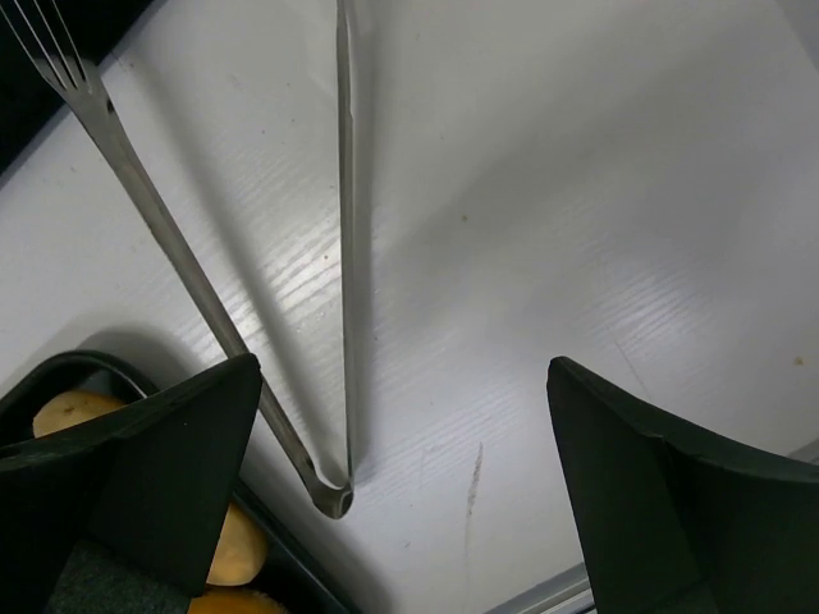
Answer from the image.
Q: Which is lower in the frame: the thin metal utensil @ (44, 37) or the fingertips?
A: In the frame, the fingertips appear lower than the thin metal utensil @ (44, 37).
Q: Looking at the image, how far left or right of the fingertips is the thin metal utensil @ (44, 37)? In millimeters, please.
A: Probably 156 mm left.
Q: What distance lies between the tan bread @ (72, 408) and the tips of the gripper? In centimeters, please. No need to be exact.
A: The gap is 18 cm.
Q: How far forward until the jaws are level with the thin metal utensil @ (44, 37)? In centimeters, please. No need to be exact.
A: Roughly 14 cm ahead of the tips.
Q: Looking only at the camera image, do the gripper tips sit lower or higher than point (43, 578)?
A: The gripper tips are higher in the camera image.
